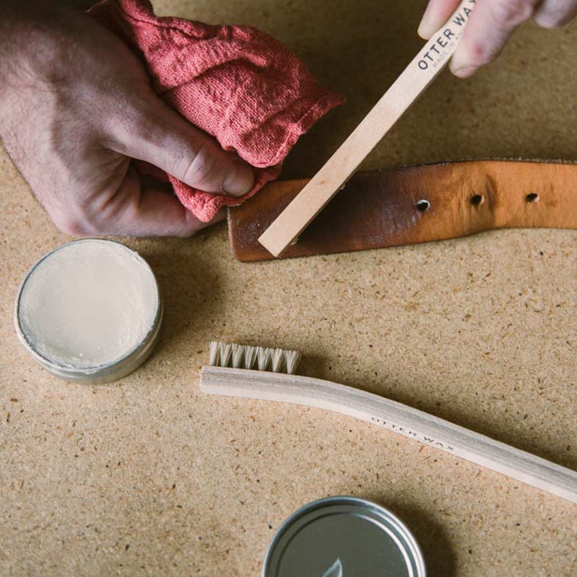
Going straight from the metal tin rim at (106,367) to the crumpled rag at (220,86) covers 0.137 m.
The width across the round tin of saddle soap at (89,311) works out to 0.068 m.
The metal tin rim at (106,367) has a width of 0.065 m.
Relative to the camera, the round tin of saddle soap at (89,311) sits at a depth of 0.509 m.
